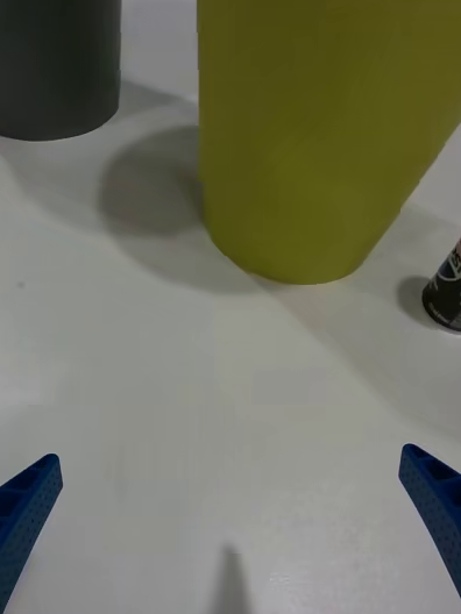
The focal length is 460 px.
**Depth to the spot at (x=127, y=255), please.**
36.9cm.

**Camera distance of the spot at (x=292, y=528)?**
25.4cm.

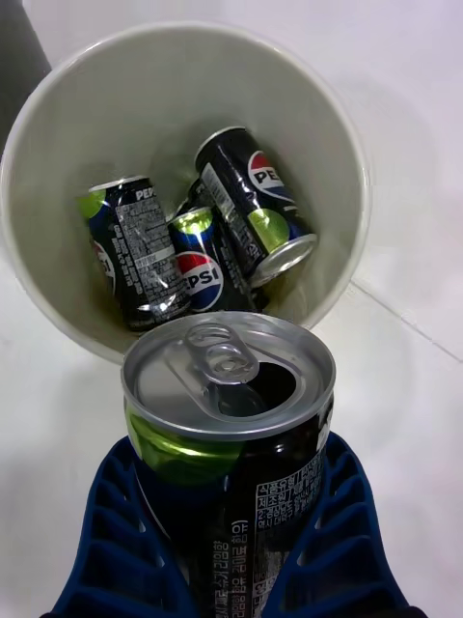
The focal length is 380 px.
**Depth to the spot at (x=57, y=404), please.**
41.3cm.

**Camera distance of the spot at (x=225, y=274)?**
27.5cm.

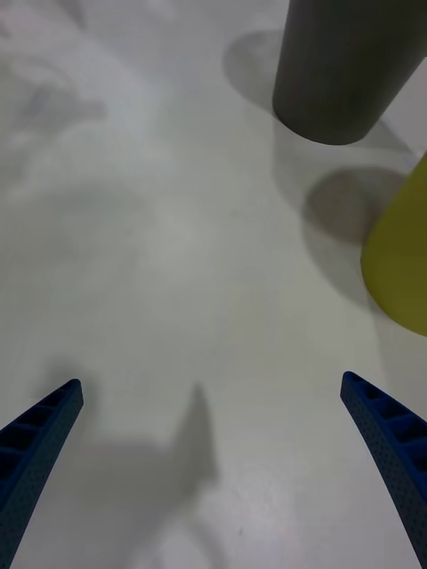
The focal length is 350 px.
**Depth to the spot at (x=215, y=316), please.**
35.2cm.

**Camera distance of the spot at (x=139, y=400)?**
30.3cm.

